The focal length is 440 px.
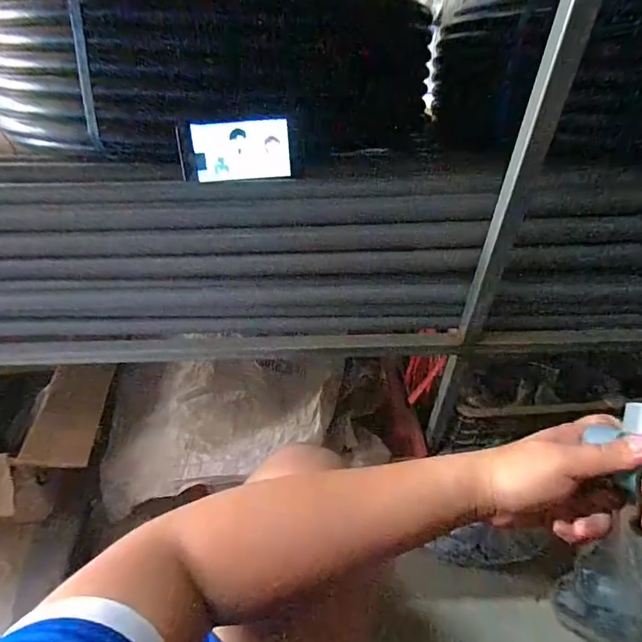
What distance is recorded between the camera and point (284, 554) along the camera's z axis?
1.048 feet

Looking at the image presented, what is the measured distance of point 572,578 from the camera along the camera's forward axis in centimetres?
73.5

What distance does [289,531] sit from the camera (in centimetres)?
32.5

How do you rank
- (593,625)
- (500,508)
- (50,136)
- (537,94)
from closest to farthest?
(500,508) < (537,94) < (593,625) < (50,136)

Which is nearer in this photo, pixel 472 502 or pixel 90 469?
pixel 472 502

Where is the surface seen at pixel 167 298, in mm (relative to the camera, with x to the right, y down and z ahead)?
(-281, -40, 798)

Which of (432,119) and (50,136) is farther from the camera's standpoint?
(432,119)

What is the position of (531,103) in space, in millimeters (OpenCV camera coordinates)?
(206, -213, 425)

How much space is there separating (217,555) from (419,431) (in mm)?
630

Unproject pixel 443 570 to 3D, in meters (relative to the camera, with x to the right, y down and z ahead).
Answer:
(0.248, 0.505, 0.880)

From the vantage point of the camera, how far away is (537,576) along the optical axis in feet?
2.584

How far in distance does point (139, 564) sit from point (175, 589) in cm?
3.0

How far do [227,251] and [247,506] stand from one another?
1.831 ft

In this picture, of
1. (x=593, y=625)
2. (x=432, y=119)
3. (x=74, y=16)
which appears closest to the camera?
(x=74, y=16)

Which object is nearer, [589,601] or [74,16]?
[74,16]

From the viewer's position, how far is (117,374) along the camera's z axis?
0.911 metres

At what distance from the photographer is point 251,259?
2.697ft

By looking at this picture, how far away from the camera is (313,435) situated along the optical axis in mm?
776

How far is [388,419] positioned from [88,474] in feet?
1.986

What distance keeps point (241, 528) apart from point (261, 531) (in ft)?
0.049

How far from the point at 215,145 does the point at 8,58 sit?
45.2 centimetres

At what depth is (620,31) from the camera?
0.810 meters

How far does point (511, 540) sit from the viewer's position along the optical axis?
2.276 feet
